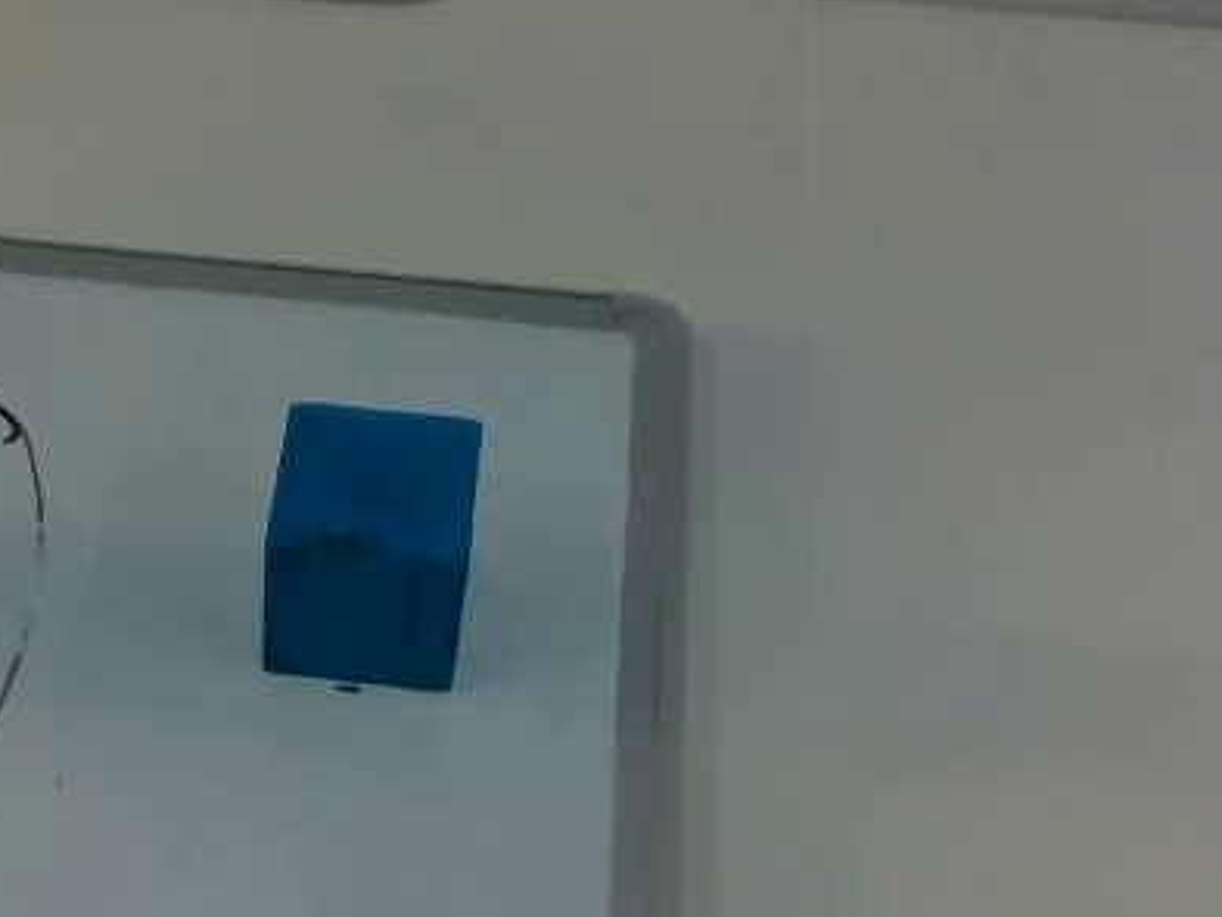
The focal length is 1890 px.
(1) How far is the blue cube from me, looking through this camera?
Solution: Depth: 44.5 cm.
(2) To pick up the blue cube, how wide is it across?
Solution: Something like 4.8 cm.
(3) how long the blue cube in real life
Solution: It's 7.1 cm long.
